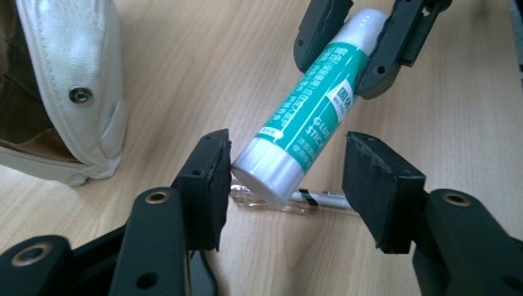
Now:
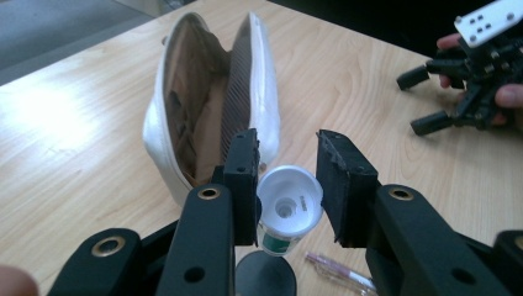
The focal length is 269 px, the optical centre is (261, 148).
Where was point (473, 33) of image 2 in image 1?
out of view
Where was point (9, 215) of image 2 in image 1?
out of view
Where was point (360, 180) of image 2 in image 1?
on the gripper
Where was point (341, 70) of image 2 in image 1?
out of view
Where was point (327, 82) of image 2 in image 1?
out of view
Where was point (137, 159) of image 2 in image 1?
hidden
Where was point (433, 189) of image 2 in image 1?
hidden
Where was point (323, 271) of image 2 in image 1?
[245, 200]
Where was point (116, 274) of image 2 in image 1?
on the gripper
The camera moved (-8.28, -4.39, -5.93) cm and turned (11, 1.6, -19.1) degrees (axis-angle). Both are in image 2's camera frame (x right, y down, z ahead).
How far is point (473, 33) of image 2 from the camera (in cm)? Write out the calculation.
In image 1: out of view, so can't triangulate
Depth by eye ~ 28.6 cm
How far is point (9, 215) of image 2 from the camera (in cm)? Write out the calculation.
In image 1: out of view, so can't triangulate
Depth by eye ~ 23.1 cm
